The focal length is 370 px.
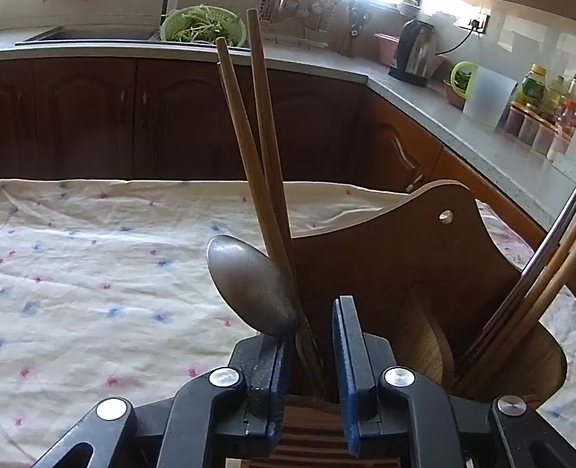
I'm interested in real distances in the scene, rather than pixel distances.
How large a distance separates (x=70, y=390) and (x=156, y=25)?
1.47m

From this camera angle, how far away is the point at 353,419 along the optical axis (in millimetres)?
72

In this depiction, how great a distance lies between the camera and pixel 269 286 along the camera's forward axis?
0.10m

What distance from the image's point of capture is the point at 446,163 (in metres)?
0.76

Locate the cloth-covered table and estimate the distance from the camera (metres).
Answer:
(42,299), 0.262 metres

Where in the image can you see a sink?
(85,33)

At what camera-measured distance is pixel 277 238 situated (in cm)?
14.5

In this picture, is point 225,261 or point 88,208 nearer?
point 225,261

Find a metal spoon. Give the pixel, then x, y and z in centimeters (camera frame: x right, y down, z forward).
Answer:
[251,284], at (-1.0, 1.4, 9.9)

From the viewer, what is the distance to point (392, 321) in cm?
17.9

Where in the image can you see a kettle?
(416,50)

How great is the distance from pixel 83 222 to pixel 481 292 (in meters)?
0.36

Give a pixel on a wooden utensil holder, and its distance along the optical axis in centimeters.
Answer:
(421, 264), 16.6 centimeters

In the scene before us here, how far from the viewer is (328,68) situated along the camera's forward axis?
1057 millimetres

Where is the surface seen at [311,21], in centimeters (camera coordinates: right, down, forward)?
(8.3, -83.5, 128.9)

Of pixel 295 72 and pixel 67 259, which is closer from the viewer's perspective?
pixel 67 259

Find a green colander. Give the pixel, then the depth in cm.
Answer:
[204, 26], 112.0 cm

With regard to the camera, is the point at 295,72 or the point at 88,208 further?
the point at 295,72

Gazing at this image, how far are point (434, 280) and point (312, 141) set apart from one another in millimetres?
1080

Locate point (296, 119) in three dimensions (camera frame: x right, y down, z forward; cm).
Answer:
(2.6, -36.2, 114.3)

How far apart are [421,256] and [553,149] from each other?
91.5 cm

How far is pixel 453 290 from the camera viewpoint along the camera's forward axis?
17.3cm

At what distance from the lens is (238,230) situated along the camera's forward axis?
1.265 ft
